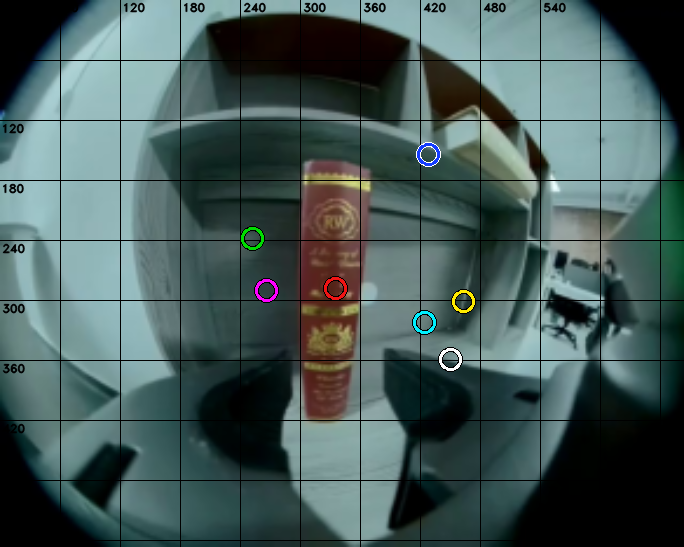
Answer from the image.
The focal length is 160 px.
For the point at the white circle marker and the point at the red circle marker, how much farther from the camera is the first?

Depth difference is 0.156 m.

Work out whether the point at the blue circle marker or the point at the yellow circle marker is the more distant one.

The point at the yellow circle marker, by depth.

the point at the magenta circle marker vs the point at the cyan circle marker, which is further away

I think the point at the cyan circle marker.

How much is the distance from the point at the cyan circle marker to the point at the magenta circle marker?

~0.361 m

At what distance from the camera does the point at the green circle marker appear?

Close to 0.241 m.

